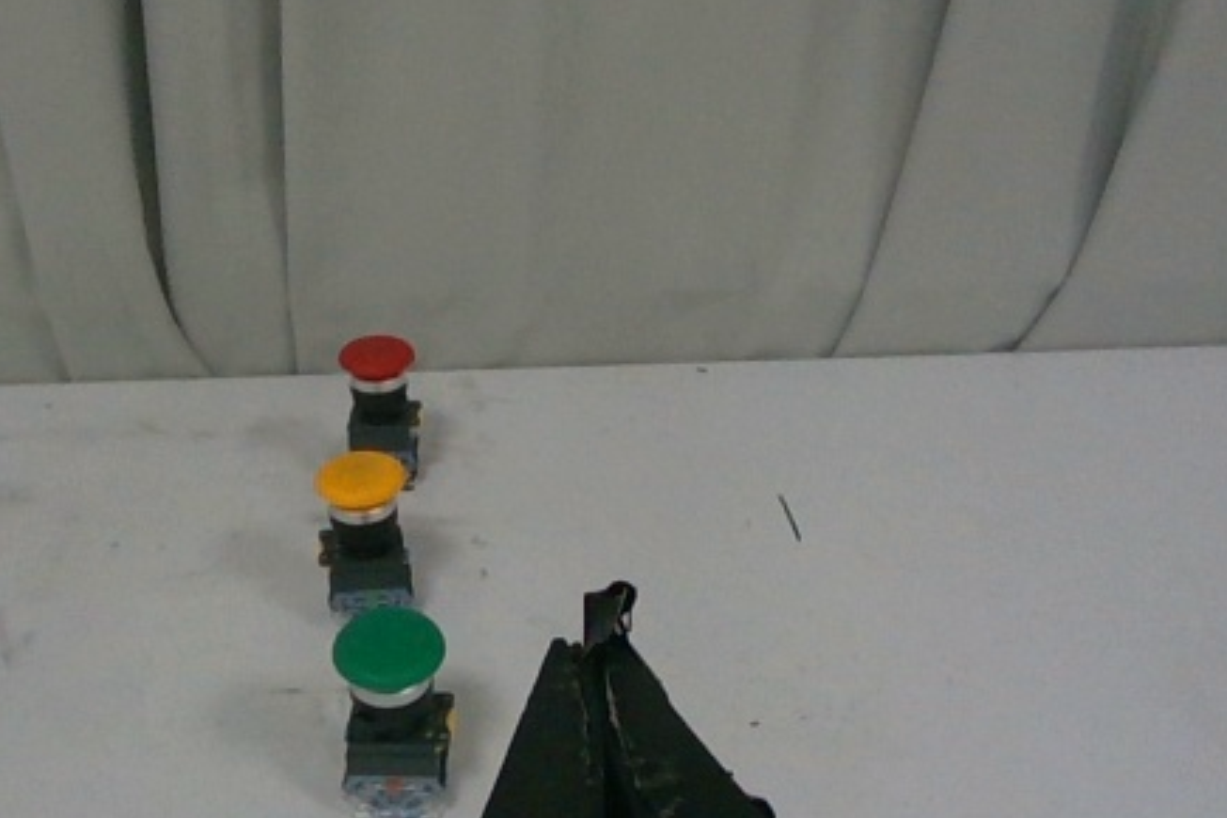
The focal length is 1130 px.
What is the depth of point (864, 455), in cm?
60.9
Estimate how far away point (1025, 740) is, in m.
0.436
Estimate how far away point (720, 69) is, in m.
0.578
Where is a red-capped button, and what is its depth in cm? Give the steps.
Location: (376, 353)
Edges: (339, 359), (413, 359)
Size in pixels = 413 - 339 = 74 px
Real size ≈ 3.7 cm
Depth = focal length · real size / size in pixels = 1130 · 3.7 / 74 = 56.5 cm
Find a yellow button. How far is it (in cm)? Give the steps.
Location: (356, 480)
Edges: (317, 482), (404, 482)
Size in pixels = 404 - 317 = 87 px
Real size ≈ 3.6 cm
Depth = focal length · real size / size in pixels = 1130 · 3.6 / 87 = 46.8 cm
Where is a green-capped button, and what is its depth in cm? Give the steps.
Location: (387, 650)
Edges: (334, 650), (444, 650)
Size in pixels = 444 - 334 = 110 px
Real size ≈ 3.7 cm
Depth = focal length · real size / size in pixels = 1130 · 3.7 / 110 = 38.0 cm
